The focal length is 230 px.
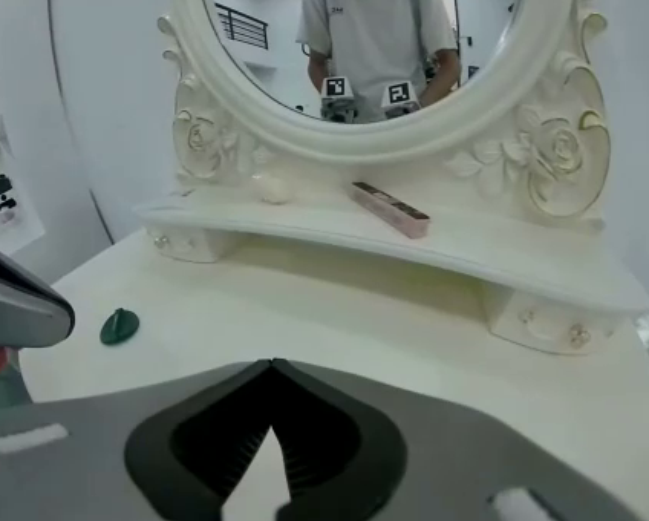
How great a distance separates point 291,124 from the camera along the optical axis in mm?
274

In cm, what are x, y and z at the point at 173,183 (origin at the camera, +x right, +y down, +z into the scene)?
(-31.7, -16.6, 40.8)

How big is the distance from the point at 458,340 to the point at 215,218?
0.32 metres

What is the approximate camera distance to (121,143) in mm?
441

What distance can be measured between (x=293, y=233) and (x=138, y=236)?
0.42 m

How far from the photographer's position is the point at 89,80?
0.34m

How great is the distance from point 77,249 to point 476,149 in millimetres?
1255

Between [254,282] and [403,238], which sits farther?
[254,282]

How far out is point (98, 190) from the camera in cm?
60.8

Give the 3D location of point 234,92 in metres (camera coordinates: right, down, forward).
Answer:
(-0.119, -0.240, 0.264)

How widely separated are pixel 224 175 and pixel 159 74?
27.0 cm

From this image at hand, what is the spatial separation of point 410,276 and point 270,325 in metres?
0.20

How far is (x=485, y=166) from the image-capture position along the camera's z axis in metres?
0.24

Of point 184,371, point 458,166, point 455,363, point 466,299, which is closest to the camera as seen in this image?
point 184,371

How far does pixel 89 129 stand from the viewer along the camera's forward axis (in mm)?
450

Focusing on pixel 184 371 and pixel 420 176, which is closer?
pixel 184 371

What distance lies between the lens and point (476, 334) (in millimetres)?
239

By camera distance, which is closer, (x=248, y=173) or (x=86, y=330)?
(x=86, y=330)

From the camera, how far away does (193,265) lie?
1.097ft

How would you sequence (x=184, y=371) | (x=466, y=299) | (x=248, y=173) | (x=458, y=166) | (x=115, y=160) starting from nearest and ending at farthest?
(x=184, y=371), (x=458, y=166), (x=466, y=299), (x=248, y=173), (x=115, y=160)

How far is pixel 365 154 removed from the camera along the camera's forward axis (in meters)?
0.27

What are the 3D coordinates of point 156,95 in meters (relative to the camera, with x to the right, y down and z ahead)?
(-0.335, -0.347, 0.331)

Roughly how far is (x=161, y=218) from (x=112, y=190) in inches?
23.08
